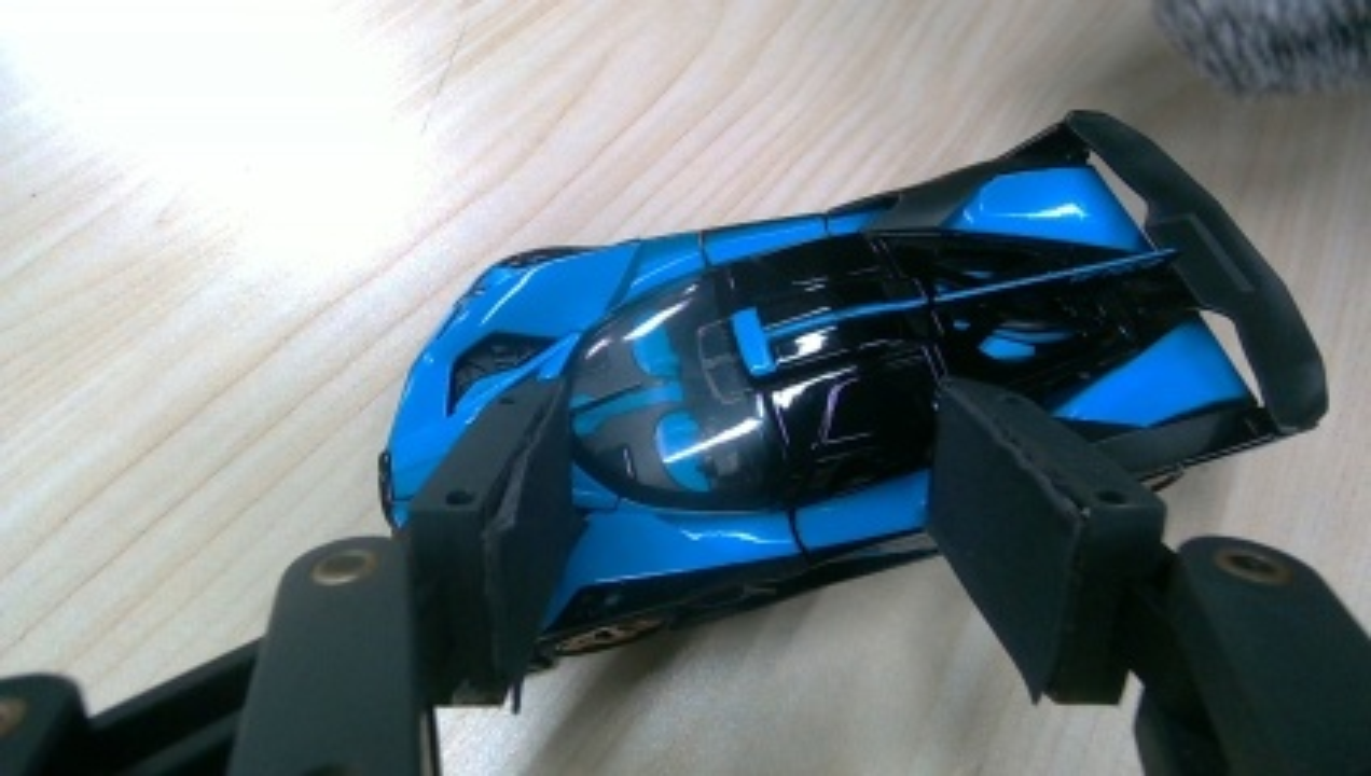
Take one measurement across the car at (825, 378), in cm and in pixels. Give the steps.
Actual span ~ 13.7 cm
Edge pixels: (382, 501), (1258, 259)
Span in pixels = sqrt((1258 - 382)**2 + (501 - 259)**2) = 909 px
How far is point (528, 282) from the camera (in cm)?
11.5
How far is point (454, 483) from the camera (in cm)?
7.1
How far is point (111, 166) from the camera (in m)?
0.165
